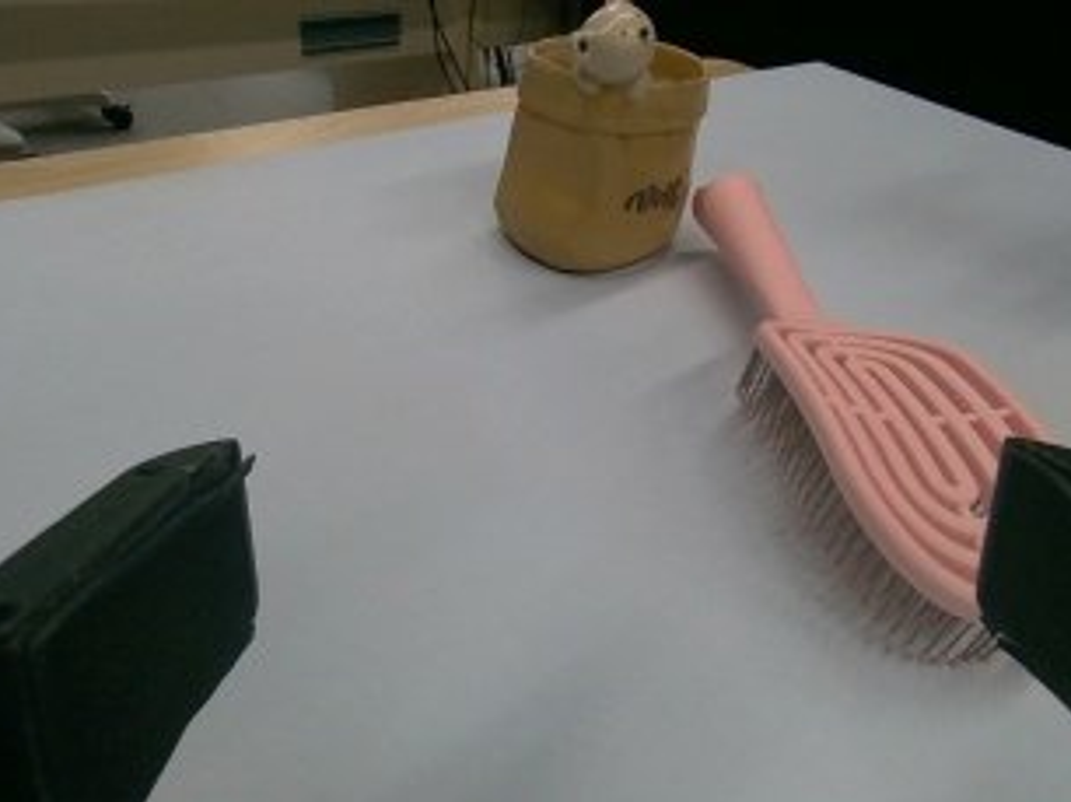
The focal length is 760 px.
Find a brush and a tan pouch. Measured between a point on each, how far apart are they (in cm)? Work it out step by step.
Brush: pixel (887, 418), depth ≈ 20.9 cm
Tan pouch: pixel (593, 180), depth ≈ 29.4 cm
Offset across the image ≈ 11.9 cm
Depth offset = 29.4 - 20.9 = 8.5 cm
Distance = √(offset across the image² + depth offset²) = √(11.9² + 8.5²) = 14.6 cm
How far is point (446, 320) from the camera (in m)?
0.28
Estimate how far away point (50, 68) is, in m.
1.19
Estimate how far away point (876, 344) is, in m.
0.24
